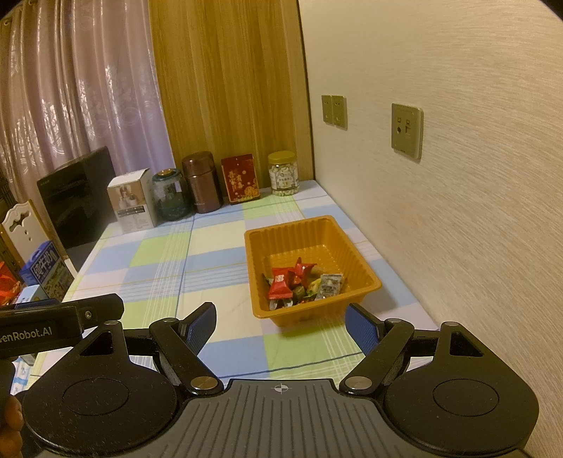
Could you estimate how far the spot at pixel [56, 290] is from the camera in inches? 33.5 inches
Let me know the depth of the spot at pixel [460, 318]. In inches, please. 13.0 inches
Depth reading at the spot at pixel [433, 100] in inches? 11.5 inches
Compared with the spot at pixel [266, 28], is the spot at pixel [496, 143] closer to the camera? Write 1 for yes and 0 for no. 1
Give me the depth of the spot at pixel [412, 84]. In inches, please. 12.7 inches
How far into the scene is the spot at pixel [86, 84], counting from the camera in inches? 46.2 inches
